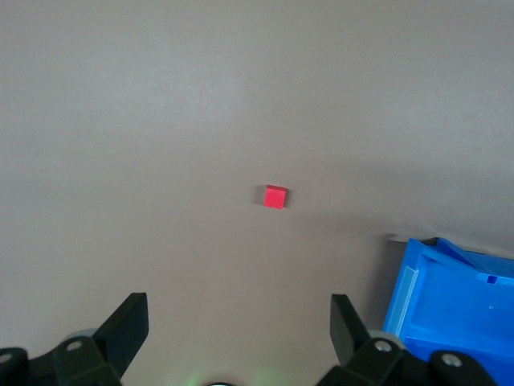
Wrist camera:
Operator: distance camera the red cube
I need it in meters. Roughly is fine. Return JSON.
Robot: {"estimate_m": 0.57}
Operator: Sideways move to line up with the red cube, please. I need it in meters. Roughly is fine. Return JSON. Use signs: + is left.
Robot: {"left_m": -0.04}
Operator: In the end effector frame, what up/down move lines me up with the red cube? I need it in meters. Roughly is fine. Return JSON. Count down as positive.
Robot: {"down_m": -0.03}
